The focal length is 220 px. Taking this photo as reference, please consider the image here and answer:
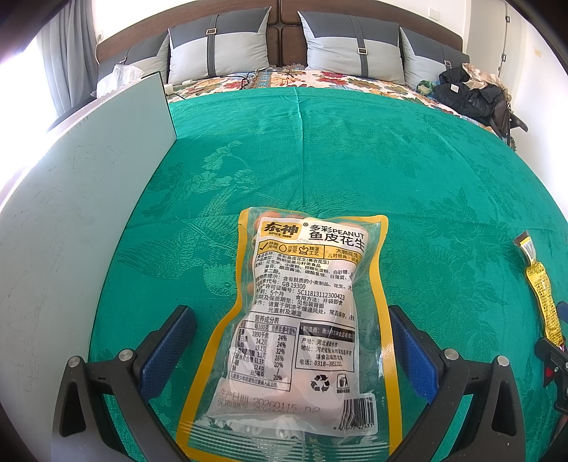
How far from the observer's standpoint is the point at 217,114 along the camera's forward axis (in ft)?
0.919

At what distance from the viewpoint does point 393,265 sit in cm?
12.9

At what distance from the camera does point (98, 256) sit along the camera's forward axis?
121 millimetres

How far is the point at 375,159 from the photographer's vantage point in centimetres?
20.2

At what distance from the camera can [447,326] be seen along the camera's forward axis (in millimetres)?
102

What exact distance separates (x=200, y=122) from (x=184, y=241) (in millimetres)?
221

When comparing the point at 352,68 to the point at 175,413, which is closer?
the point at 175,413

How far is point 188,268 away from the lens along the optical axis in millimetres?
129

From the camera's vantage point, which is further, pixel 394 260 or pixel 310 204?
pixel 310 204

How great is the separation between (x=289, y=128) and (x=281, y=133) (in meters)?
0.017

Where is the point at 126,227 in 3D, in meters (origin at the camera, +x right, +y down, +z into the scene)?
(-0.138, -0.014, 0.151)

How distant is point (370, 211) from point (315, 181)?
0.052m

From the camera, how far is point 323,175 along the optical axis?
0.598ft

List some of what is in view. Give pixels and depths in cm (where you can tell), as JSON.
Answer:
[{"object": "pillows", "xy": [217, 46]}, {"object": "green bedspread", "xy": [390, 160], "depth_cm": 20.3}, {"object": "grey board", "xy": [71, 231]}, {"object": "fish-skin peanut bag", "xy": [294, 313], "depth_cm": 8.7}]

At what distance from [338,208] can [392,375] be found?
0.119 metres

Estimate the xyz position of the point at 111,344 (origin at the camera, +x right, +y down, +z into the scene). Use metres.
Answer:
(-0.112, 0.064, 0.095)

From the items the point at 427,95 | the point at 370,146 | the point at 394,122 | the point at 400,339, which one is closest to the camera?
the point at 400,339

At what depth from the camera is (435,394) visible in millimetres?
44
